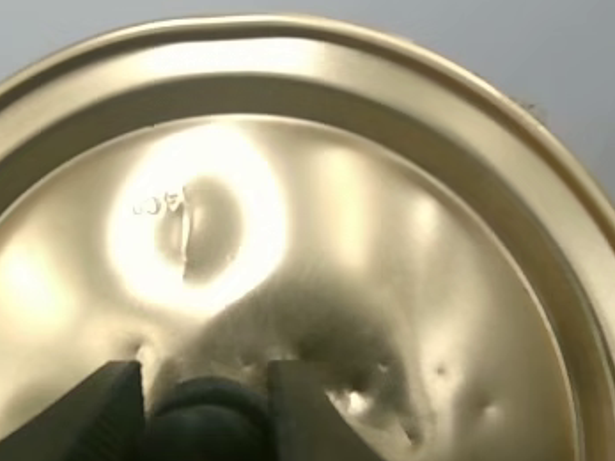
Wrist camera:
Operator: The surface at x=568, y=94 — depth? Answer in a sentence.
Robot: The estimated depth of the surface at x=568, y=94 from the camera is 20.1 in.
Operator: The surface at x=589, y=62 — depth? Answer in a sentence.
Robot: The estimated depth of the surface at x=589, y=62 from the camera is 20.0 in.
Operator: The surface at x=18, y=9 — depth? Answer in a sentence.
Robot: The estimated depth of the surface at x=18, y=9 from the camera is 15.5 in.
